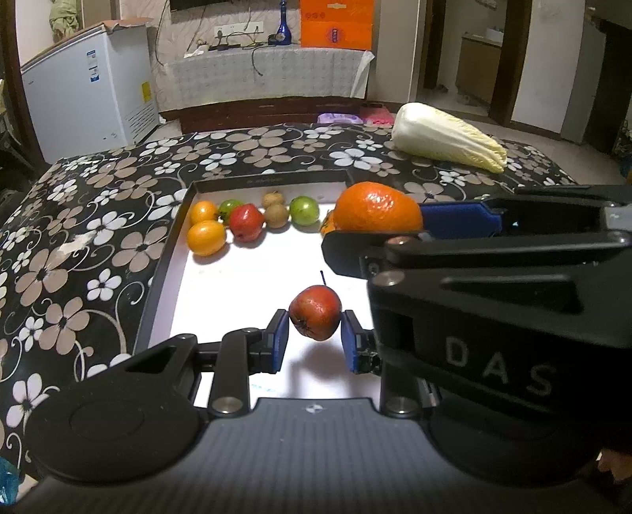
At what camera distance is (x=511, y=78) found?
186.6 centimetres

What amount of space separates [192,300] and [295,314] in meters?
0.13

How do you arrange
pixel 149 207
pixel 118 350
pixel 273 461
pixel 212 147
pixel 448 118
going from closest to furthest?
pixel 273 461 → pixel 118 350 → pixel 149 207 → pixel 448 118 → pixel 212 147

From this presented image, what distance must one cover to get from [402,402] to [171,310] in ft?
0.70

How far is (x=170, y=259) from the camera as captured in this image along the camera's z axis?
23.5 centimetres

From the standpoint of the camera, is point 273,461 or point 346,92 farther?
point 346,92

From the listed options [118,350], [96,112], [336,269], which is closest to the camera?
[336,269]

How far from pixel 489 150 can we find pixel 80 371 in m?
0.60

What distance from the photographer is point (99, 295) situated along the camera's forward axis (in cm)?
23.5

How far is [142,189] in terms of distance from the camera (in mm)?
374

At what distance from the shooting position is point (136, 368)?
7.2cm

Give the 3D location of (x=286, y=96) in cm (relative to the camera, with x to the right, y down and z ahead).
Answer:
(-17.0, -90.6, 159.7)

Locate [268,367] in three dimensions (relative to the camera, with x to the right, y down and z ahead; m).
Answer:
(-0.017, 0.044, 0.103)

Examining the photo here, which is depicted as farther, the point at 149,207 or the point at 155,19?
the point at 155,19

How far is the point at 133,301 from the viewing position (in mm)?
235

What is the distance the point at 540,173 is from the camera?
455 mm

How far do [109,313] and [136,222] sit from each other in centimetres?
14.0

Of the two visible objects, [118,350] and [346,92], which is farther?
[346,92]

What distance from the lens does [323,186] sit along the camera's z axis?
0.32 metres

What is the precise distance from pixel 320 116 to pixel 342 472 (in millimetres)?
1812

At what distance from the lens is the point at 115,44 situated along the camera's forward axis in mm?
1076

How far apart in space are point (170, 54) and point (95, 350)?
2.24 metres

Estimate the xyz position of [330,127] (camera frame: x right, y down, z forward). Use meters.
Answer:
(0.028, -0.229, 0.530)
